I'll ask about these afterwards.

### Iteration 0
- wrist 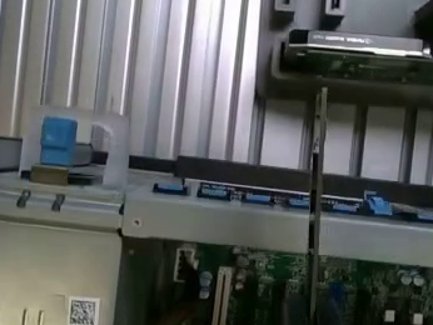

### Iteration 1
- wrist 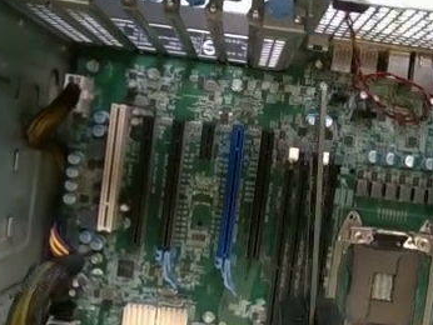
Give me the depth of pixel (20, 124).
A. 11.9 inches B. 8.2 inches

A

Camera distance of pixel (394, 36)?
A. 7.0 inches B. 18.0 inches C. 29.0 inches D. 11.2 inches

D

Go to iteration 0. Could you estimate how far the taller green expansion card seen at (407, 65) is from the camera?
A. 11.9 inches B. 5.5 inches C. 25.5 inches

A

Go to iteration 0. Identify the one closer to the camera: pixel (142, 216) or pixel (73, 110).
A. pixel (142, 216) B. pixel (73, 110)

A

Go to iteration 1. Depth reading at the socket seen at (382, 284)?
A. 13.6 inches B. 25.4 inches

A

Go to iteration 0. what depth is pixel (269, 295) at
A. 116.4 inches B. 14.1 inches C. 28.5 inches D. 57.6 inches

B

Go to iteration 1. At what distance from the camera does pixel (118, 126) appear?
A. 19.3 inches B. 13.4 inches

B

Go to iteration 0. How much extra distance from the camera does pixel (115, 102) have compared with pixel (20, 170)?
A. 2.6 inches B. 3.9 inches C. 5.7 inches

C

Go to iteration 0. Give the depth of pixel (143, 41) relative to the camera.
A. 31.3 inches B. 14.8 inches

B

